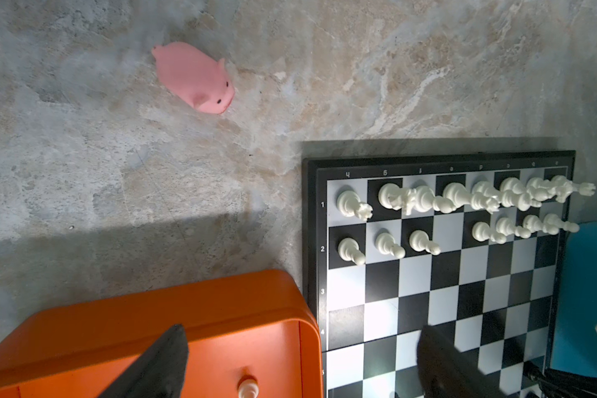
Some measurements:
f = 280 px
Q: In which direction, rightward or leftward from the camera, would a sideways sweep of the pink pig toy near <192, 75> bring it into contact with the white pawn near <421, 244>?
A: rightward
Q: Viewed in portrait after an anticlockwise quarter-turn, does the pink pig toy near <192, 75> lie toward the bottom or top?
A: bottom
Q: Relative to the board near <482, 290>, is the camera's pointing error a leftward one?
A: yes
